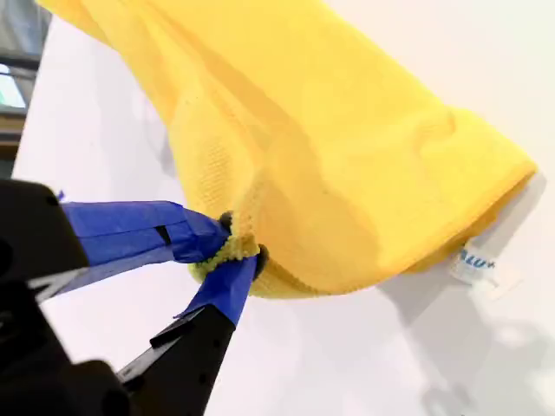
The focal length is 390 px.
Query: Give me the depth of the spot at <316, 345>.
1: 275 millimetres
2: 138 millimetres
3: 550 millimetres
Result: 1
Query: How far would I have to move to get from the spot at <316, 345> to the spot at <477, 33> in a straight line?
1: 214 millimetres
2: 107 millimetres
3: 53 millimetres
Result: 1
Query: Say the depth of the spot at <232, 349>.
1: 214 millimetres
2: 332 millimetres
3: 514 millimetres
Result: 2
Query: Looking at this photo, what's the depth of the spot at <492, 299>?
1: 116 millimetres
2: 204 millimetres
Result: 2
Query: From where this photo was taken, how far away is the spot at <477, 33>?
1: 201 millimetres
2: 387 millimetres
Result: 1
